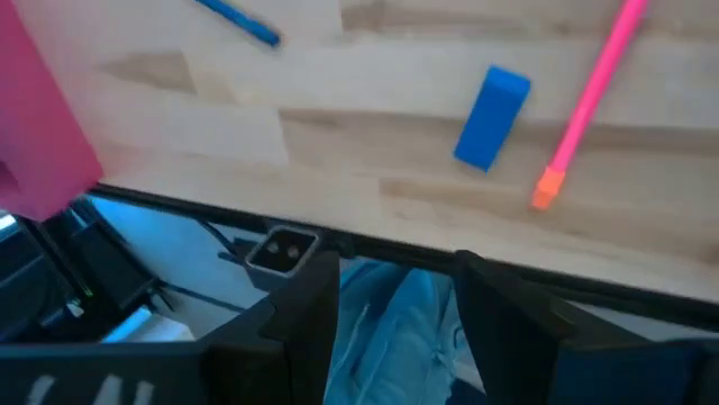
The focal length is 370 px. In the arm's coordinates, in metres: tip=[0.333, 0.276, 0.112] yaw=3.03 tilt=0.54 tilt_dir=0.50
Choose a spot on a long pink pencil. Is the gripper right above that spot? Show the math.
Long pink pencil: at (553, 180)
Going straight down, the gripper lands at: (482, 121)
Error right in the picture ~ 0.041 m
Error up in the picture ~ -0.024 m
Picture right, in the arm's axes = (cos(yaw), sin(yaw)) = (cos(3.03), sin(3.03)) = (-0.994, 0.111)
Picture up, in the arm's axes = (-sin(yaw), cos(yaw)) = (-0.111, -0.994)
Move = error right * picture right + error up * picture up = 0.041 * (-0.994, 0.111) + (-0.024) * (-0.111, -0.994) = (-0.038, 0.028) m
Goal = tip + move = (0.333, 0.276) + (-0.038, 0.028) = (0.295, 0.304) m
Distance to move = sqrt((-0.038)**2 + 0.028**2) = 0.047 m
Lined up (within 0.02 m)? 0.047 >= 0.02, so no
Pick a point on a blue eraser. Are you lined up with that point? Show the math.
Blue eraser: at (506, 88)
Going straight down, the gripper lands at: (482, 121)
Error right in the picture ~ 0.008 m
Error up in the picture ~ 0.018 m
Picture right, in the arm's axes = (cos(yaw), sin(yaw)) = (cos(3.03), sin(3.03)) = (-0.994, 0.111)
Picture up, in the arm's axes = (-sin(yaw), cos(yaw)) = (-0.111, -0.994)
Move = error right * picture right + error up * picture up = 0.008 * (-0.994, 0.111) + 0.018 * (-0.111, -0.994) = (-0.010, -0.017) m
Goal = tip + move = (0.333, 0.276) + (-0.010, -0.017) = (0.323, 0.259) m
Distance to move = sqrt((-0.010)**2 + (-0.017)**2) = 0.01972 m
Lined up (within 0.02 m)? 0.01972 < 0.02, so yes
